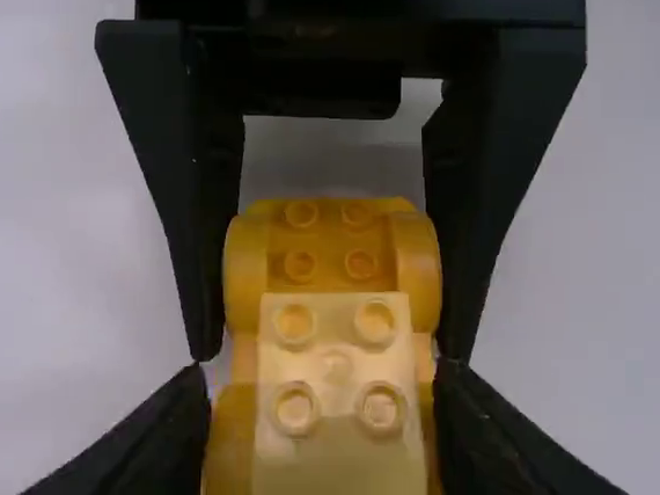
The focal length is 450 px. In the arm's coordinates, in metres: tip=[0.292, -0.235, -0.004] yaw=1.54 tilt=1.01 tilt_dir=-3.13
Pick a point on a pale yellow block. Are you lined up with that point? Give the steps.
Pale yellow block: pixel (336, 339)
Spot straight below the gripper: (322, 386)
Offset right in the picture ≈ 0.003 m
Offset up in the picture ≈ 0.008 m
Picture right, in the arm's axes = (cos(yaw), sin(yaw)) = (cos(1.54), sin(1.54)) = (0.031, 1.000)
Picture up, in the arm's axes = (-sin(yaw), cos(yaw)) = (-1.000, 0.031)
Move = offset right × picture right + offset up × picture up = 0.003 × (0.031, 1.000) + 0.008 × (-1.000, 0.031) = (-0.008, 0.003) m
New position = tip + move = (0.292, -0.235) + (-0.008, 0.003) = (0.284, -0.232) m
Length of the move = √((-0.008)² + 0.003²) = 0.009 m
Lined up (within 0.02 m)? 0.009 < 0.02, so yes
